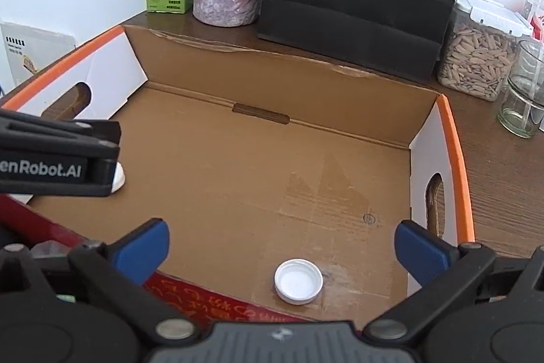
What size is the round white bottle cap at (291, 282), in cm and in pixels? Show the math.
Actual span ≈ 3.3 cm
Opposite edges: (273, 282), (324, 282)
Apparent span = 324 - 273 = 51 px
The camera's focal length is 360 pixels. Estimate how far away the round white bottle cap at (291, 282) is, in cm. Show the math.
Depth = focal length × actual span / apparent span = 360 × 3.3 / 51 = 23.3 cm
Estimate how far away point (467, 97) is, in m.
0.462
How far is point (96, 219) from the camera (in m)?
0.243
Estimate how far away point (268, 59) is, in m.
0.333
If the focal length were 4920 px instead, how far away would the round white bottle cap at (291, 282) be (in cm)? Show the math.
Depth = focal length × actual span / apparent span = 4920 × 3.3 / 51 = 318.4 cm
